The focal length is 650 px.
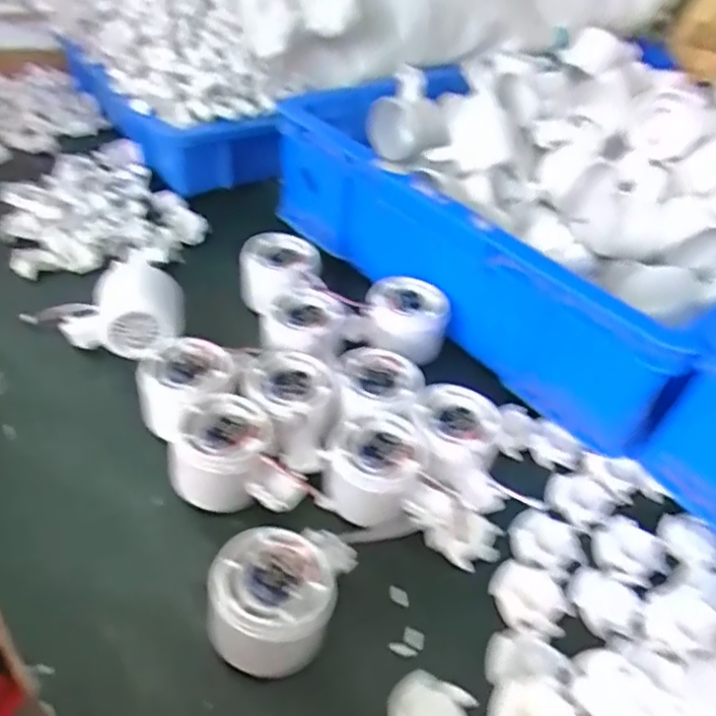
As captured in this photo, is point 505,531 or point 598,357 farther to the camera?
point 598,357

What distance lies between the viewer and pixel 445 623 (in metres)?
0.38

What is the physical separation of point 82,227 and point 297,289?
0.23 metres

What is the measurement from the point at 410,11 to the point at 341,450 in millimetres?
521

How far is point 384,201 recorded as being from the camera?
53.0 cm

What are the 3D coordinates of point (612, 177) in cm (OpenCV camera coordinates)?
(23.9, -16.9, 61.0)

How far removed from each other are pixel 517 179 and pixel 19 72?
0.60 m

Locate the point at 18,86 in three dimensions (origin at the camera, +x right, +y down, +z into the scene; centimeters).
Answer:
(-38.7, -31.0, 74.2)

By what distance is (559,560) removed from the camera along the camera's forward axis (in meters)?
0.41

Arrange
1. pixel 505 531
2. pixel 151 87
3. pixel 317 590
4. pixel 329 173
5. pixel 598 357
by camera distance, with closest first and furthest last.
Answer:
pixel 317 590, pixel 505 531, pixel 598 357, pixel 329 173, pixel 151 87

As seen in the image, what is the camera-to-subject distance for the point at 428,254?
52.6cm

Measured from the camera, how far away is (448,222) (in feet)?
1.62

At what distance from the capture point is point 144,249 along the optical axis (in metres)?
0.57

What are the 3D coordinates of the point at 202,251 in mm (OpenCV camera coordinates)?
(-152, -105, 636)

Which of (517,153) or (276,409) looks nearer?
(276,409)

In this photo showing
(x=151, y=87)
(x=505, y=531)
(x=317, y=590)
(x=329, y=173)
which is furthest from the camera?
(x=151, y=87)

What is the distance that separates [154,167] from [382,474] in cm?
46.7

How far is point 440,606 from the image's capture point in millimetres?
387

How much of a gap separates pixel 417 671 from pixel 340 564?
0.07 metres

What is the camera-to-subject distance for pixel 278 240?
0.55 m

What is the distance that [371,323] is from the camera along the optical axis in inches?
20.68

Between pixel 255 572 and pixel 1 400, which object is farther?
pixel 1 400

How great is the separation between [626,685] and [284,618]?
0.18 metres
